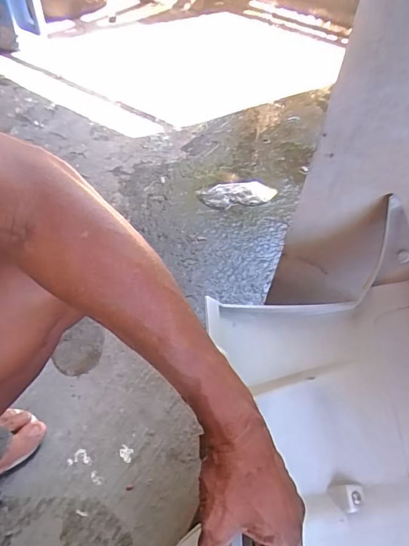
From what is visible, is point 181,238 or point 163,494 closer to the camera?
point 163,494

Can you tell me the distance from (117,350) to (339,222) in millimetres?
389

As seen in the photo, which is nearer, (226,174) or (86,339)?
(86,339)

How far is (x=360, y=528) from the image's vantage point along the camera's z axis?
39.5 cm

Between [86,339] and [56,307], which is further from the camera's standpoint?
[86,339]

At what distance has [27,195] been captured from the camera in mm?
275

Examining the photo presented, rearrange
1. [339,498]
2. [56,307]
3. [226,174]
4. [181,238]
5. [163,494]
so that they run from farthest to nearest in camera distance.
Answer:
[226,174], [181,238], [163,494], [339,498], [56,307]

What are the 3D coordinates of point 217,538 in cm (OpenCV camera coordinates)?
(1.0, 19.8, 31.5)

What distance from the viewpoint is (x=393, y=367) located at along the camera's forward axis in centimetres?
46.5

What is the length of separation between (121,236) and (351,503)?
1.101 feet

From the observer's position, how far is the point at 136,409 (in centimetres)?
62.5

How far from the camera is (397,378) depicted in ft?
1.503

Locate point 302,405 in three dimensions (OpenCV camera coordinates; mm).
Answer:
(106, 142, 457)

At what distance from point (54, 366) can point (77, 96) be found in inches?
27.38

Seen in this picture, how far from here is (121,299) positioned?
301mm

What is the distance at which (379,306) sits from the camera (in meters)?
0.489

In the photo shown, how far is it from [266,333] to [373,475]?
6.98 inches

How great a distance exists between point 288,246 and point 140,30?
3.078 feet

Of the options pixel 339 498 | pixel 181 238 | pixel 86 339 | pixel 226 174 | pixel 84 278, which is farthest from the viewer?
pixel 226 174

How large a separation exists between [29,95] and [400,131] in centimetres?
88.0

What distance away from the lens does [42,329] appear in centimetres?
36.0

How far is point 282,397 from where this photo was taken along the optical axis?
45.6 cm

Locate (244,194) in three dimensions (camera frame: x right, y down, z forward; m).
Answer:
(0.082, -0.162, 0.875)
